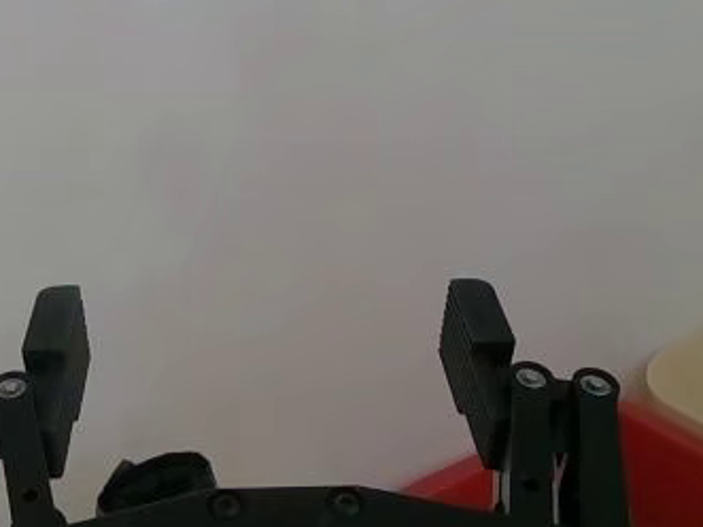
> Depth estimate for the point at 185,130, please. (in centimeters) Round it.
The depth is 37 centimeters.
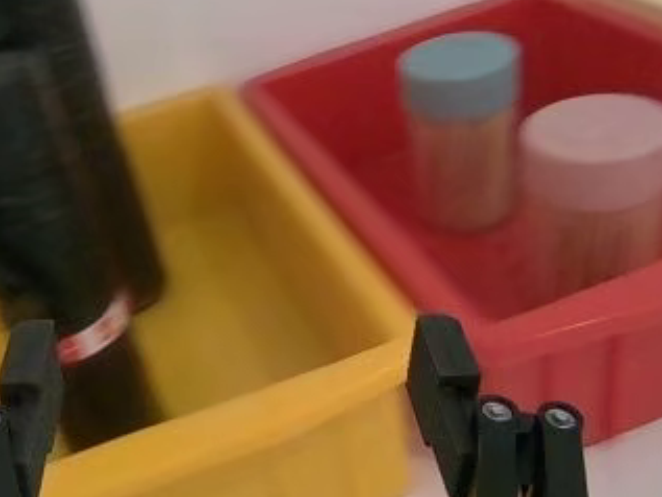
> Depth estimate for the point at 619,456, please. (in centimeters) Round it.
The depth is 31 centimeters.
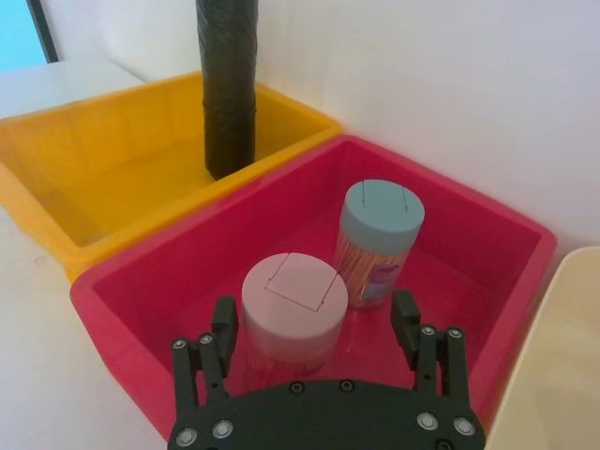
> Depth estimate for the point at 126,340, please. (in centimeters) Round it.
The depth is 16 centimeters.
